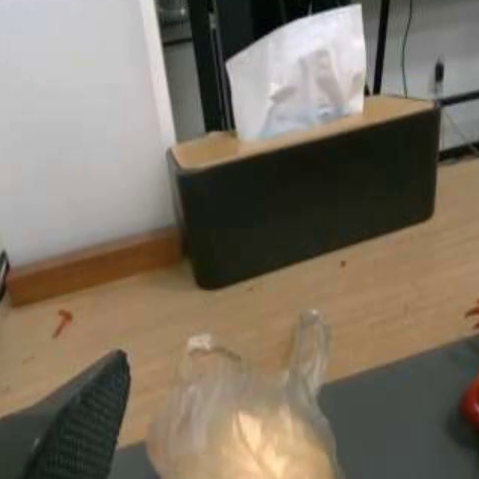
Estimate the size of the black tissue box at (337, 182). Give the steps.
Actual span ≈ 21.9 cm
Edge pixels: (178, 219), (435, 161)
Apparent span = √((435 - 178)² + (219 - 161)²) = 263 px
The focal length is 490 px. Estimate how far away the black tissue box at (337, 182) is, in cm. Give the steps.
Depth = focal length · actual span / apparent span = 490 · 21.9 / 263 = 40.8 cm
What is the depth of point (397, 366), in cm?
29.5
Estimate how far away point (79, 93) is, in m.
0.386
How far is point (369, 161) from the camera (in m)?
0.397
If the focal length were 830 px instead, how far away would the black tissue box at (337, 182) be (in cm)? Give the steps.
Depth = focal length · actual span / apparent span = 830 · 21.9 / 263 = 69.1 cm
